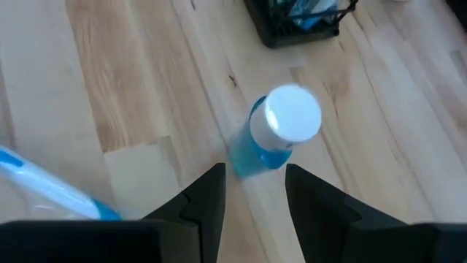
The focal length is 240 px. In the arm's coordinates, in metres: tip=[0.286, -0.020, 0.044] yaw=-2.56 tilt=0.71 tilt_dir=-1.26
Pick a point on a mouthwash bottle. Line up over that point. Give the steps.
Mouthwash bottle: pixel (282, 124)
Going straight down, the gripper lands at: (256, 172)
Error right in the picture ≈ 0.001 m
Error up in the picture ≈ 0.012 m
Picture right, in the arm's axes = (cos(yaw), sin(yaw)) = (cos(-2.56), sin(-2.56)) = (-0.836, -0.549)
Picture up, in the arm's axes = (-sin(yaw), cos(yaw)) = (0.549, -0.836)
Move = error right * picture right + error up * picture up = 0.001 * (-0.836, -0.549) + 0.012 * (0.549, -0.836) = (0.006, -0.011) m
New position = tip + move = (0.286, -0.020) + (0.006, -0.011) = (0.292, -0.031) m
Distance to move = sqrt(0.006^2 + (-0.011)^2) = 0.013 m
Lined up before the move (within 0.02 m)? 0.013 < 0.02, so yes
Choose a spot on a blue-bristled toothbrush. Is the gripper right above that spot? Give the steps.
Blue-bristled toothbrush: pixel (33, 178)
Going straight down, the gripper lands at: (256, 172)
Error right in the picture ≈ -0.113 m
Error up in the picture ≈ 0.000 m
Picture right, in the arm's axes = (cos(yaw), sin(yaw)) = (cos(-2.56), sin(-2.56)) = (-0.836, -0.549)
Picture up, in the arm's axes = (-sin(yaw), cos(yaw)) = (0.549, -0.836)
Move = error right * picture right + error up * picture up = -0.113 * (-0.836, -0.549) + 0.000 * (0.549, -0.836) = (0.094, 0.062) m
New position = tip + move = (0.286, -0.020) + (0.094, 0.062) = (0.380, 0.042) m
Distance to move = sqrt(0.094^2 + 0.062^2) = 0.113 m
Lined up (within 0.02 m)? 0.113 >= 0.02, so no
